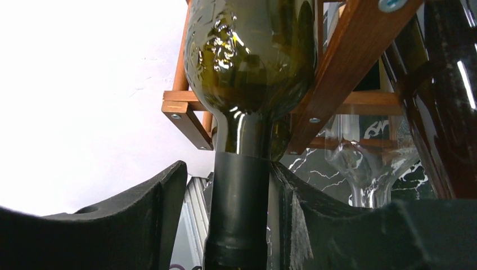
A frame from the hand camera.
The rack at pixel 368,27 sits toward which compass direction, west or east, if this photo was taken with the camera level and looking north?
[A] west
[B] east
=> B
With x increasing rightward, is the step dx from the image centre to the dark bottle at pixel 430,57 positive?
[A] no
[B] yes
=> B
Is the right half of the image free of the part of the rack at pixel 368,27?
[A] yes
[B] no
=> B
